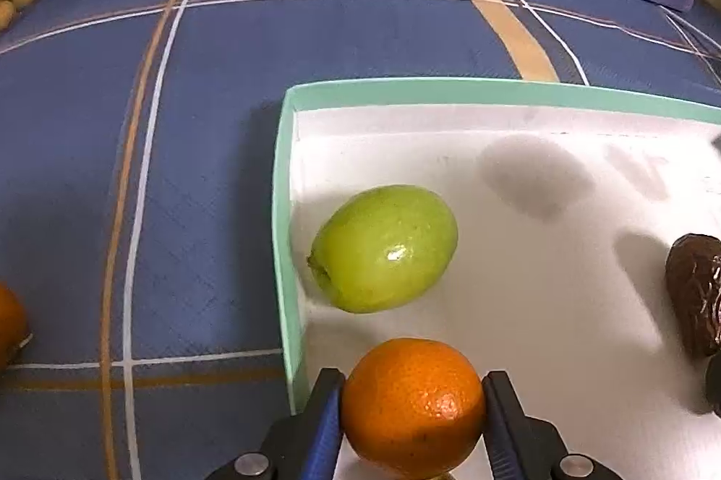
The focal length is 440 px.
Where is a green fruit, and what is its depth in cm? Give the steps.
Position in the image: (386, 246)
Endpoints: (317, 284), (451, 211)
Size in the image = √((451 - 317)² + (284 - 211)²) = 153 px
Actual size ≈ 5.0 cm
Distance = focal length × actual size / size in the image = 440 × 5.0 / 153 = 14.4 cm
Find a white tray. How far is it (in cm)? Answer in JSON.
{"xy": [571, 190], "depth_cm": 19.9}
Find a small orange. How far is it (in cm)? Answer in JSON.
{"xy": [410, 399], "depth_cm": 9.8}
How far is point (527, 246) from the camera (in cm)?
18.0
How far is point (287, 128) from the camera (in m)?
0.155
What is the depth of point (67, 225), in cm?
14.9
